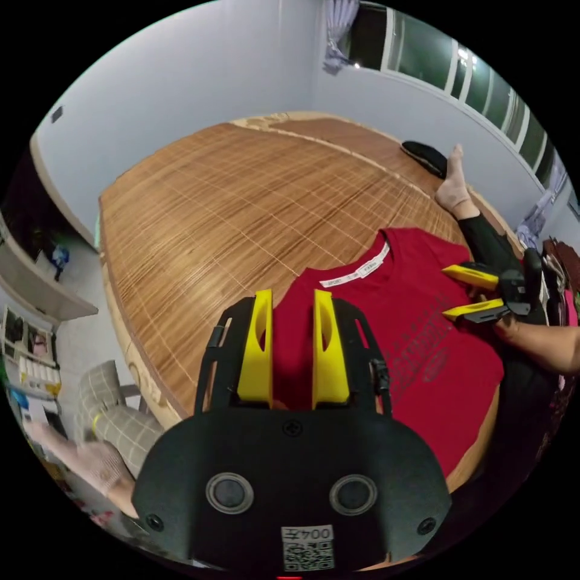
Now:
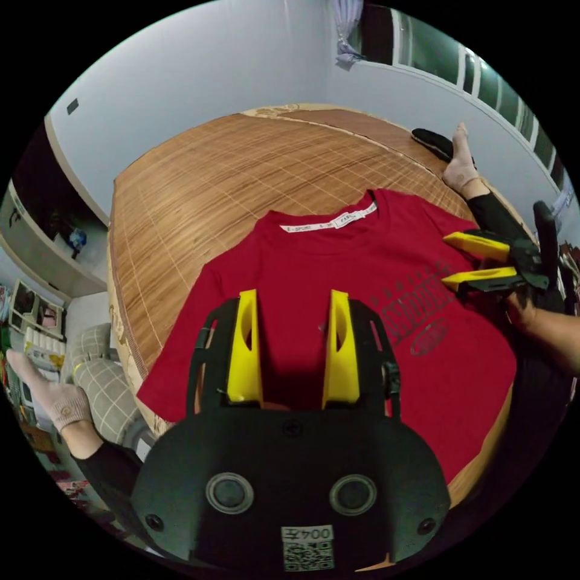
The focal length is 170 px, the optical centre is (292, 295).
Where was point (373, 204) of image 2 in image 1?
[385, 245]
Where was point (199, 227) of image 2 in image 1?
[222, 275]
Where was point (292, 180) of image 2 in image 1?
[307, 217]
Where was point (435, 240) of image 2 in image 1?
[435, 273]
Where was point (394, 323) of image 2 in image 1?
[410, 359]
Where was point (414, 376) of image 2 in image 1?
[425, 396]
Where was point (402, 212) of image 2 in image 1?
[409, 251]
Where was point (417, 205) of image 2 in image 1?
[418, 237]
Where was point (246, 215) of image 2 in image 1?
[271, 262]
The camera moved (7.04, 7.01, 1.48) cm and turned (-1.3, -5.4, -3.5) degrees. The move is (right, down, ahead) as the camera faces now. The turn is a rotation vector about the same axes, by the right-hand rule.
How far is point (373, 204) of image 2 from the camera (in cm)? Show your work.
Same point in image 1: (385, 245)
Lens distortion: too large to triangulate
Depth: about 25.5 cm
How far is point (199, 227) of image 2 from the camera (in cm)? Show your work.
Same point in image 1: (222, 275)
Lens distortion: too large to triangulate
Depth: about 24.5 cm
